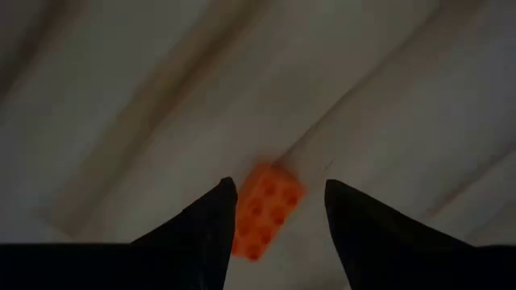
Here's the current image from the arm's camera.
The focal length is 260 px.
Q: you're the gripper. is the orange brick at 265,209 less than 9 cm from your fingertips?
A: Yes
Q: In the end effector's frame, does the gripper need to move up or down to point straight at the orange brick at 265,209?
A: Down
